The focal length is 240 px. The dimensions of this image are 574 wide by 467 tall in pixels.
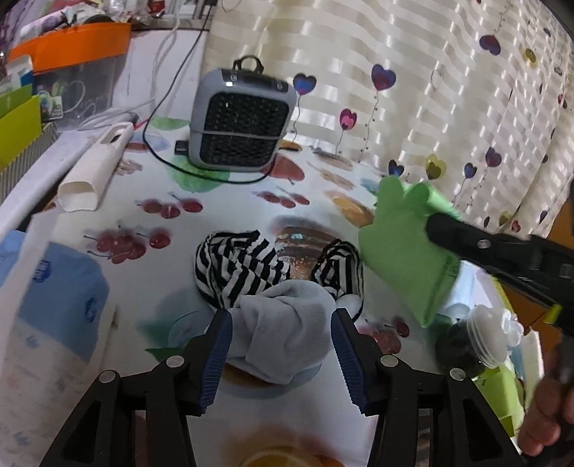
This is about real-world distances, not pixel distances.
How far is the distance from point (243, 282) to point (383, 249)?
105 mm

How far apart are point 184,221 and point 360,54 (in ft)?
1.553

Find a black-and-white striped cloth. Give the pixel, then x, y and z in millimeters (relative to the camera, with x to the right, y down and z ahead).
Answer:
(238, 264), at (-34, 21, 165)

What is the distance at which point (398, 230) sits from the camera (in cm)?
15.6

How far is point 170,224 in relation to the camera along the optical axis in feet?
0.688

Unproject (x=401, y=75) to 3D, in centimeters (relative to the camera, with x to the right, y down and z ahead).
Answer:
(26.0, -36.5, 42.0)

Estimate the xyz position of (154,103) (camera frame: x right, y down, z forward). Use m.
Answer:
(-0.294, -0.300, 0.429)

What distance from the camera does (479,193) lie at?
623mm

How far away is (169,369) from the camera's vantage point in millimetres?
66

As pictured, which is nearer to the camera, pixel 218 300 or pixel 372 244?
pixel 218 300

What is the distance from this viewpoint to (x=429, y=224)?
0.121 metres

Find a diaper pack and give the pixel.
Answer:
[42,319]

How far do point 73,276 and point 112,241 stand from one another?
0.328 feet

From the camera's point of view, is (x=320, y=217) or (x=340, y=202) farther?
(x=340, y=202)

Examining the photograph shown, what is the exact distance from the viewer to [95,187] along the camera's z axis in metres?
0.170

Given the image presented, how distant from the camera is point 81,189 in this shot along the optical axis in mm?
167

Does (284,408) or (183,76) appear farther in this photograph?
(183,76)

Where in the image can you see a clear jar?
(476, 346)

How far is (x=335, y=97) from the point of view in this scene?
43.7cm

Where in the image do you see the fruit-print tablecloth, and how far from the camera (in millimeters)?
(219, 436), 101 millimeters

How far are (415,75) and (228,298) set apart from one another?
1.879 feet

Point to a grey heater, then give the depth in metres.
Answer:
(241,118), 0.250 metres
